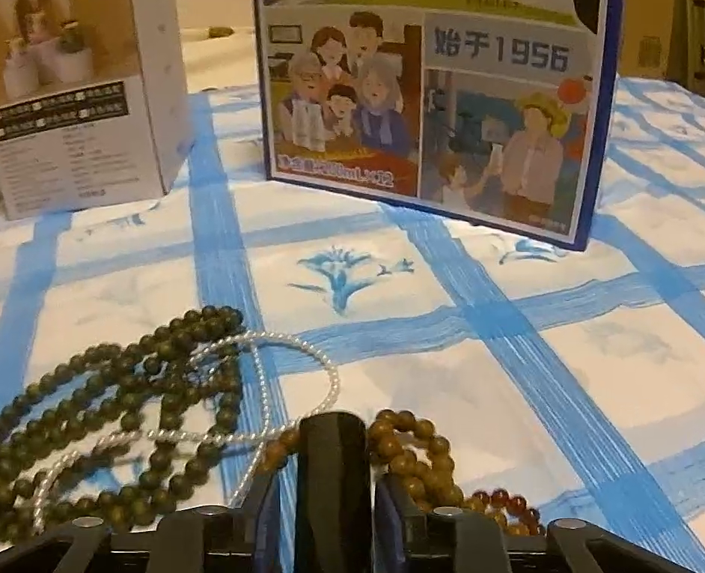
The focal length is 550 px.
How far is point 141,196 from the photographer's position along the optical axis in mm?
379

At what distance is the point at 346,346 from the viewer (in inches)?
9.38

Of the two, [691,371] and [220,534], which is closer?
[220,534]

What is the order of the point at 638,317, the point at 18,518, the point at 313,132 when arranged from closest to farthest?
the point at 18,518, the point at 638,317, the point at 313,132

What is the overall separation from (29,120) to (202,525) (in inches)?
14.25

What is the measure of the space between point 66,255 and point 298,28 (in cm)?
20.3

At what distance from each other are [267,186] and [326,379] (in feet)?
0.669

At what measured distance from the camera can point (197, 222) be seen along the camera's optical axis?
34.4 centimetres

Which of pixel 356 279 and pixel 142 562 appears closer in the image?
pixel 142 562

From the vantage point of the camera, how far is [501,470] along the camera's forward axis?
0.179 meters

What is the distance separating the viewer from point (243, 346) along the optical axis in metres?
0.238

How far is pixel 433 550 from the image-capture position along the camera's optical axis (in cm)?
8.5

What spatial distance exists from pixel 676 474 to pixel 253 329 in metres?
0.187

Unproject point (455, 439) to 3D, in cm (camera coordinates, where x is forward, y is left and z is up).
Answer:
(19.2, -3.7, -5.4)

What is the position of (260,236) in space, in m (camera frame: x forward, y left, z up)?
(0.325, 0.053, 0.030)

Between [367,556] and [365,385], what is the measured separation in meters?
0.101

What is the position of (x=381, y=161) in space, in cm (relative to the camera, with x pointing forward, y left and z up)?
(34.9, -1.8, 7.9)

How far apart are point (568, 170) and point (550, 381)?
0.444 feet

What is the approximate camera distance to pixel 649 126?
1.803ft

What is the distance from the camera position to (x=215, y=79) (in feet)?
2.379

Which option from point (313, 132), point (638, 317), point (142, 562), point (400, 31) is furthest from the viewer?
point (313, 132)

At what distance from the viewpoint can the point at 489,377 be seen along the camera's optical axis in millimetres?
219

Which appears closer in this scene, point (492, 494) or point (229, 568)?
point (229, 568)
